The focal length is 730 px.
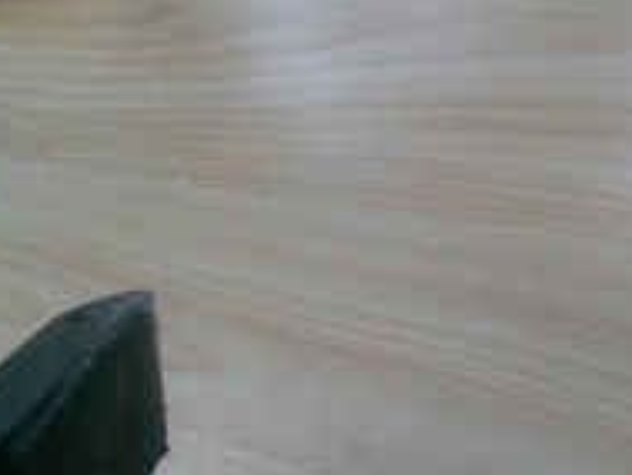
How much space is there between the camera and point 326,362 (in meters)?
0.141

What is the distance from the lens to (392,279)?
0.152 metres

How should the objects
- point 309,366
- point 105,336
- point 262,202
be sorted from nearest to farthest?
point 105,336, point 309,366, point 262,202

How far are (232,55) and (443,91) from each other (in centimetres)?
7.7

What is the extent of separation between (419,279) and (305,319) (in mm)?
25

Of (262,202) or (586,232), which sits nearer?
(586,232)

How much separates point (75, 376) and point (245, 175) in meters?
0.119

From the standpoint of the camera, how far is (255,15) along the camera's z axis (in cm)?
25.6

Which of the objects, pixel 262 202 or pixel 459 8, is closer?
pixel 262 202

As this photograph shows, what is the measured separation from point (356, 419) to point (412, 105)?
0.095 m

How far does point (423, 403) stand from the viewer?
12.9 centimetres

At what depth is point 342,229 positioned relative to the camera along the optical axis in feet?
0.548

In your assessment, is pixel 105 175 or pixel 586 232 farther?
pixel 105 175

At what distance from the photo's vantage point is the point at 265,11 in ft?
0.837

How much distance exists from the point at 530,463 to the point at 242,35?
0.178 metres

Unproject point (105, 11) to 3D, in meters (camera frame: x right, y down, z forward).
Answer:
(-0.077, -0.084, 0.288)

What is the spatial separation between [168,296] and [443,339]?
0.064 metres

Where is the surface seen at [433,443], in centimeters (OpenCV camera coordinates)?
(2.0, 3.6, 12.3)

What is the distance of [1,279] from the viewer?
0.187m

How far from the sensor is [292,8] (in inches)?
9.91

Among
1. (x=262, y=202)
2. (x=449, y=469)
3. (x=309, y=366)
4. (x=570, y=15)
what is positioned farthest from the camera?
(x=570, y=15)

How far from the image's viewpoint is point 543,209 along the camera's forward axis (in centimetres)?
15.5

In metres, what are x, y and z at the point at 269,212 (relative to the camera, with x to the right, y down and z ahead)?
(-0.011, -0.006, 0.178)
